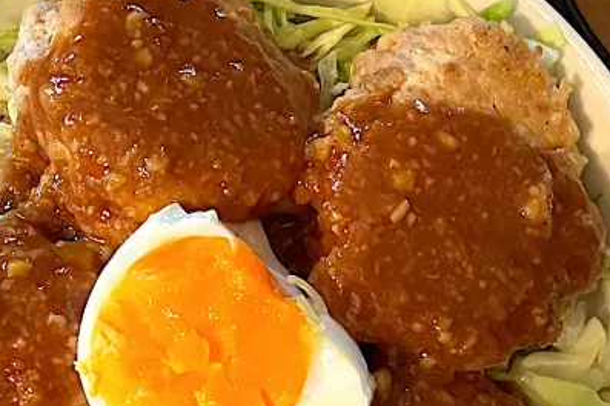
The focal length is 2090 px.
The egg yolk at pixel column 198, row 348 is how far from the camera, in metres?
0.361 metres

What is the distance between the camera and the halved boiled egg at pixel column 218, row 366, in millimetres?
362 millimetres

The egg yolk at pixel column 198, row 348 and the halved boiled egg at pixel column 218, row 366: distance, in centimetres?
0.5 centimetres

